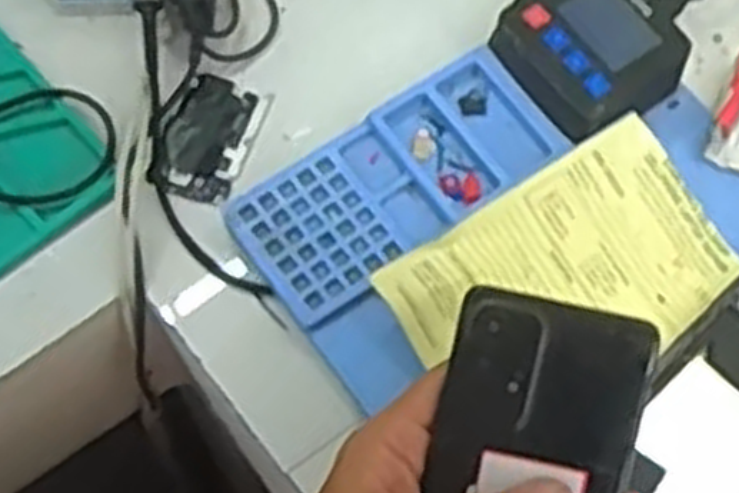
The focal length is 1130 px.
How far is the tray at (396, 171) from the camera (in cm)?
52.2
